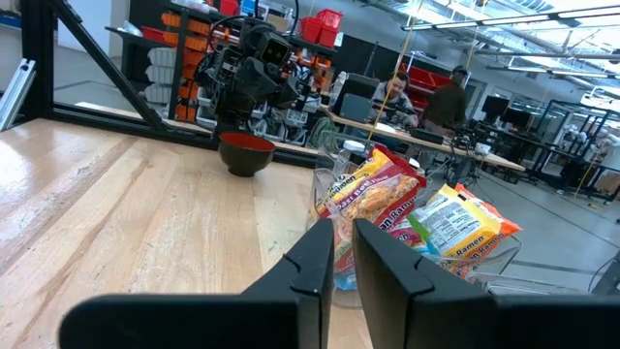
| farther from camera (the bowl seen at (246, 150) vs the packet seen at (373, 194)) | The bowl |
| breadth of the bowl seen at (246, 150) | 10 cm |
